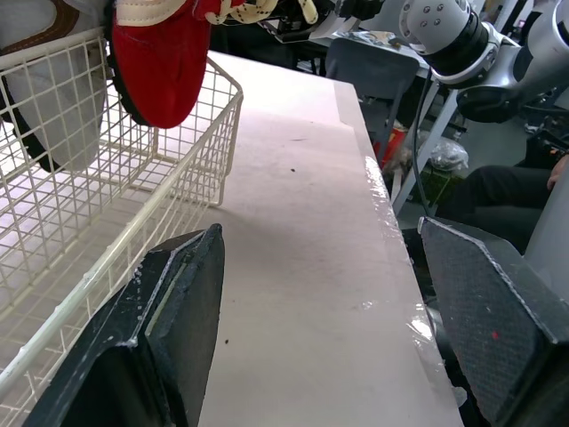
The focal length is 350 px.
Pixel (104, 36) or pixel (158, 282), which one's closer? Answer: Of pixel (158, 282) and pixel (104, 36), the one in front from the camera's view is pixel (158, 282).
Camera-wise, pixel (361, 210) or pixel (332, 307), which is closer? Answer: When pixel (361, 210) and pixel (332, 307) are compared by distance to the camera, the closer is pixel (332, 307).
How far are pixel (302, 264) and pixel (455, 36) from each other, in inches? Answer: The actual distance between pixel (302, 264) and pixel (455, 36) is close to 10.1 inches.
